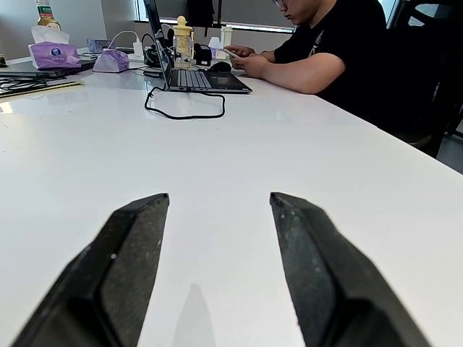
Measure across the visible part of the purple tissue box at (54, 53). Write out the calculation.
Physical span ~ 6.8 cm
Edges: (54, 43), (55, 67)
Apparent span = sqrt((55 - 54)**2 + (67 - 43)**2) = 24 px
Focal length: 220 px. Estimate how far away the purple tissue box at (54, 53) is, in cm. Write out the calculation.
Depth = focal length * physical span / apparent span = 220 * 6.8 / 24 = 62.3 cm
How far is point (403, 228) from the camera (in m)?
0.211
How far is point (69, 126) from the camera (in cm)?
35.1
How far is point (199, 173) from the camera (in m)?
0.267
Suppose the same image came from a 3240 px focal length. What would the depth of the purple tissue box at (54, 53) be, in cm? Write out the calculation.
Depth = focal length * physical span / apparent span = 3240 * 6.8 / 24 = 918.0 cm
